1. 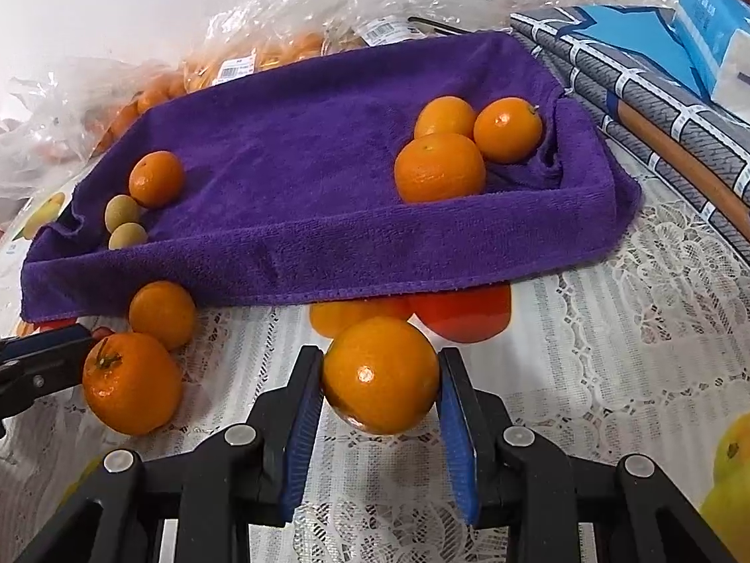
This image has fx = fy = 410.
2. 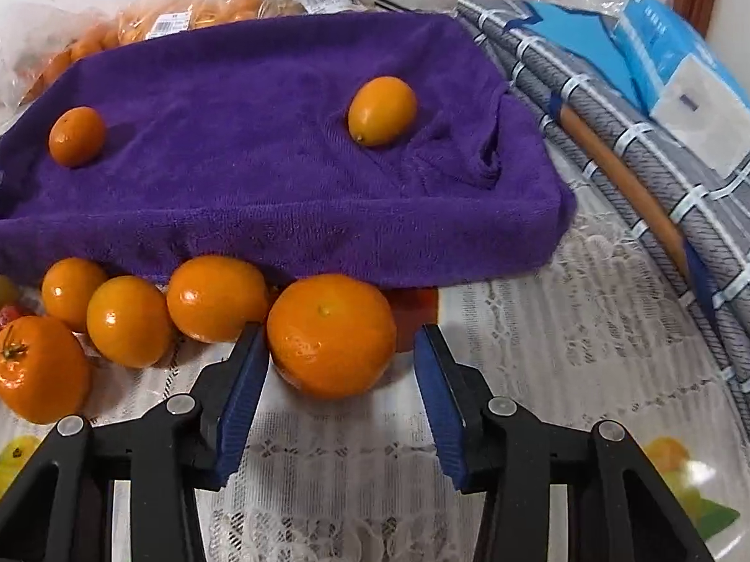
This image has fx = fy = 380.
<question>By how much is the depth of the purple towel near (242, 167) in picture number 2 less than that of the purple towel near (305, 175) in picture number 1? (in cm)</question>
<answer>4.6cm</answer>
